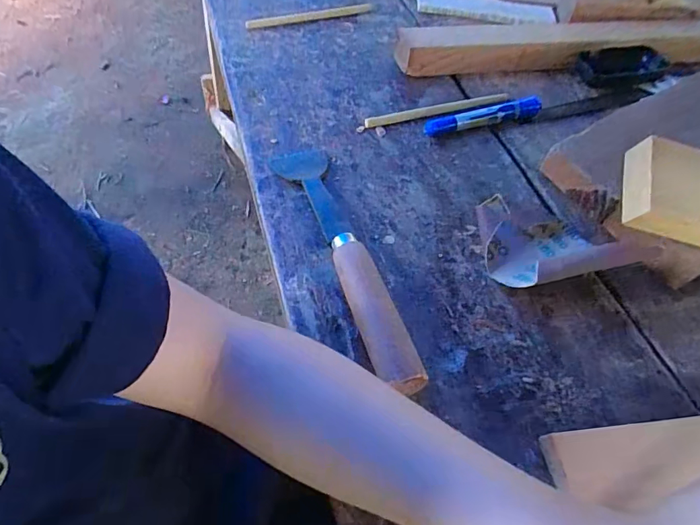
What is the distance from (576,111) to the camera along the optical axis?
20.51 inches

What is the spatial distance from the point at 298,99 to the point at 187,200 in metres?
0.982

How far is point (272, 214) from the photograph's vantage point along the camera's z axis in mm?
405

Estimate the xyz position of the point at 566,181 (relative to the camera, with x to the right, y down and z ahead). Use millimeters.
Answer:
(202, -76, 416)

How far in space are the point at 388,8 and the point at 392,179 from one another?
325mm

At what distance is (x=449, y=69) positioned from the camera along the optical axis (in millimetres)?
532

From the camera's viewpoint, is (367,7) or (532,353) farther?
(367,7)

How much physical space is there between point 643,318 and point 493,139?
0.745 ft

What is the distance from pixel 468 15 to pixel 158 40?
1655 mm

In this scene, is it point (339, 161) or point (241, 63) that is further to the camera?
point (241, 63)

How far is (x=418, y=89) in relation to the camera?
0.516 m

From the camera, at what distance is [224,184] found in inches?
53.73

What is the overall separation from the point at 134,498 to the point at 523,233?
1.215 ft

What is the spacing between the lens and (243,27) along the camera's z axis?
1.916 ft

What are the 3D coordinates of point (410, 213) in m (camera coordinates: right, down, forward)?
(0.057, -0.046, 0.417)

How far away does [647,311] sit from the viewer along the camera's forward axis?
0.368 m

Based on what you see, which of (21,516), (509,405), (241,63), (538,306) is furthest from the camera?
(241,63)

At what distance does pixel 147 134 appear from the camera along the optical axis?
1497mm

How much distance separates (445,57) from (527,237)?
251mm

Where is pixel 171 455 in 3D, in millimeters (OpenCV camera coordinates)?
(-132, 143, 330)

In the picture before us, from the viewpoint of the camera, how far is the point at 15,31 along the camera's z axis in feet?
6.184

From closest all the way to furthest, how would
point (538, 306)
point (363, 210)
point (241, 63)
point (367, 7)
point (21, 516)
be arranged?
1. point (21, 516)
2. point (538, 306)
3. point (363, 210)
4. point (241, 63)
5. point (367, 7)

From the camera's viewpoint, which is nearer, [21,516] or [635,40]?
[21,516]
